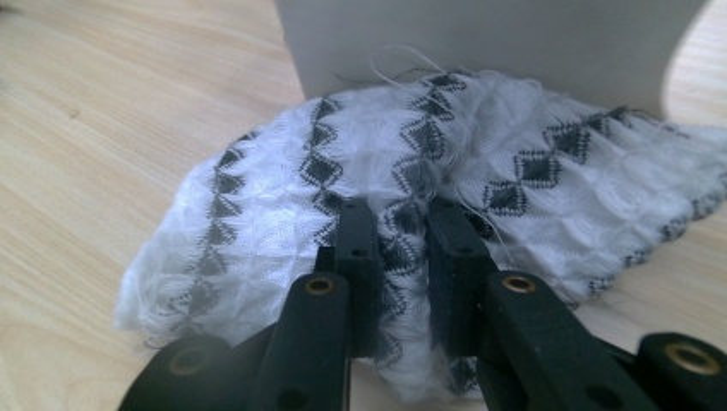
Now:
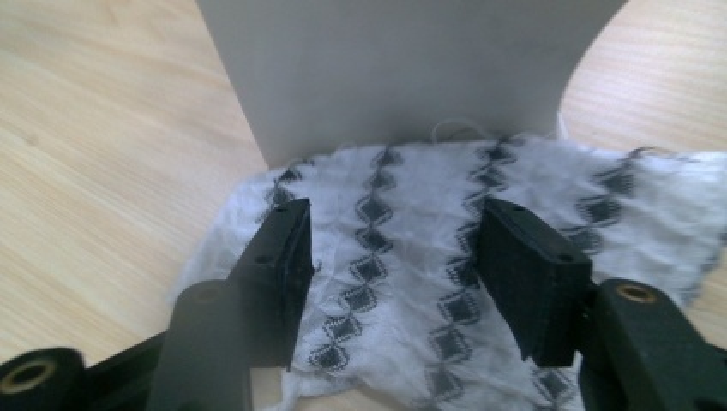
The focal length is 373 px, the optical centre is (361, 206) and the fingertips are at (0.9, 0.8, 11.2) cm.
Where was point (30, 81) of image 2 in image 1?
[70, 54]
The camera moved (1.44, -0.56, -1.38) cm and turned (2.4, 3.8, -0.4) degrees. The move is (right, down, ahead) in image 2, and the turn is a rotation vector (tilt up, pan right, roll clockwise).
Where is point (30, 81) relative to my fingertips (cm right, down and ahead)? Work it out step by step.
Same point in image 1: (70, 54)
Lens distortion: small
With the camera's turn undone = (70, 54) rotated by (-2.4, -3.8, 0.4) degrees = (34, 62)
Parallax in y = 62 - 81 = -19 px
Pixels from centre = 62 - 206 = -144 px
Depth = (focal length * move down - pixels from centre * move ahead) / parallax = (373 * (-0.56) - (-144) * (-1.38)) / (-19) = (-208.88 - 198.72) / (-19) = -407.6 / (-19) = 21.5 cm
Right of the camera ~ -19.3 cm
Down from the camera ~ -7.3 cm
From the fingertips = (right, down, depth) - fingertips = (-19.3, -7.3, 21.5) - (0.9, 0.8, 11.2) = (-20.2, -8.1, 10.3) cm
Would the fingertips close on that exact spot? no
